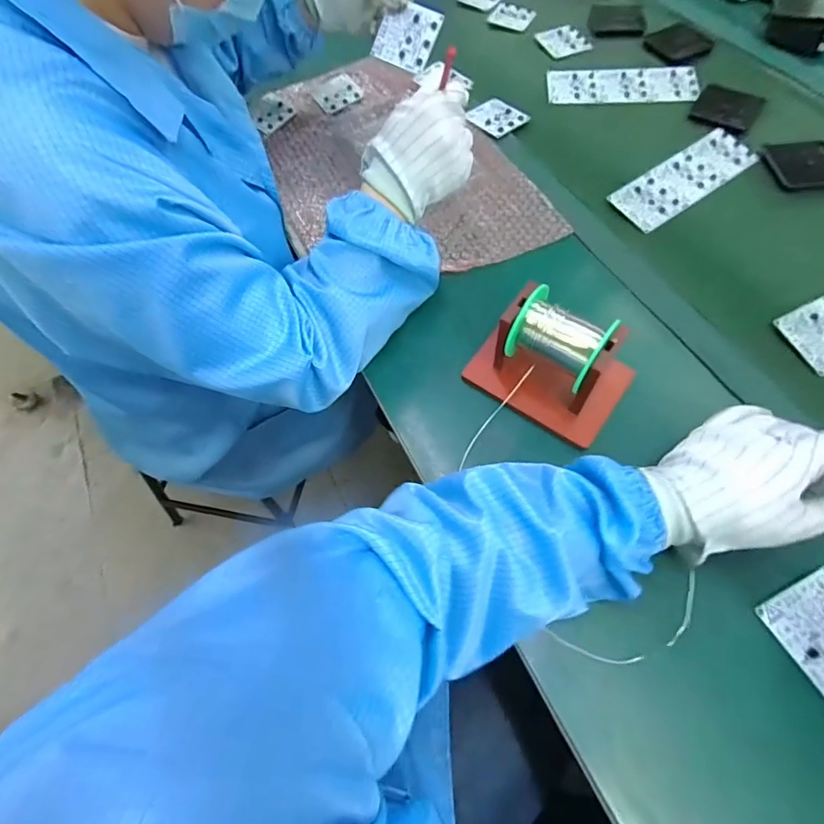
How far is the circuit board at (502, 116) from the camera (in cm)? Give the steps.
Edge pixels: (466, 114), (530, 118)
Actual size ≈ 9.1 cm
Apparent size = √((530 - 466)² + (118 - 114)²) = 64 px
Focal length ≈ 460 px
Distance = focal length · actual size / apparent size = 460 · 9.1 / 64 = 65.4 cm
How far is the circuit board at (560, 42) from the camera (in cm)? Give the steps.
Edge pixels: (534, 36), (593, 46)
Actual size ≈ 9.6 cm
Apparent size = √((593 - 534)² + (46 - 36)²) = 60 px
Distance = focal length · actual size / apparent size = 460 · 9.6 / 60 = 73.6 cm
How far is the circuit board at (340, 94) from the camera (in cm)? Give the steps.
Edge pixels: (317, 104), (356, 83)
Actual size ≈ 6.9 cm
Apparent size = √((356 - 317)² + (104 - 83)²) = 44 px
Distance = focal length · actual size / apparent size = 460 · 6.9 / 44 = 72.1 cm
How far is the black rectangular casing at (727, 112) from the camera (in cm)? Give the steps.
Edge pixels: (696, 100), (757, 118)
Actual size ≈ 8.9 cm
Apparent size = √((757 - 696)² + (118 - 100)²) = 64 px
Distance = focal length · actual size / apparent size = 460 · 8.9 / 64 = 64.0 cm
